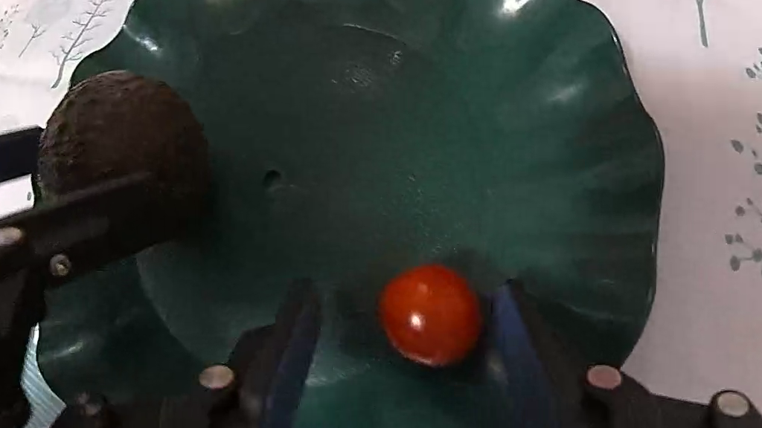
**Question:** Tell me the distance from the camera to the cherry tomato @ (428, 308).
**Answer:** About 4.4 inches from the camera.

**Question:** Please work out how wide the cherry tomato @ (428, 308) is.
**Answer:** 1.0 inches

**Question:** For this image, determine the depth of the dark green scalloped plate.
**Answer:** It's 6.4 inches away.

